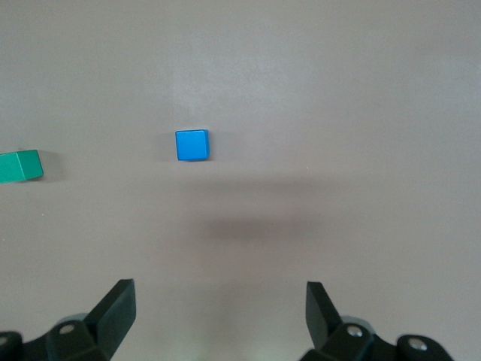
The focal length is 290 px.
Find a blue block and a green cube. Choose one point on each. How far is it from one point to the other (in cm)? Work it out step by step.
Blue block: pixel (192, 142), depth ~ 49.0 cm
Green cube: pixel (19, 165), depth ~ 49.4 cm
Offset across the image ~ 30.2 cm
Depth offset = 49.4 - 49.0 = 0.4 cm
Straight-line distance = sqrt(offset across the image**2 + depth offset**2) = sqrt(30.2**2 + 0.4**2) = 30.2 cm
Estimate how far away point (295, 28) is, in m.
0.498
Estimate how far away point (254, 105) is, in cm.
52.2
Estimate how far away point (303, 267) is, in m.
0.581
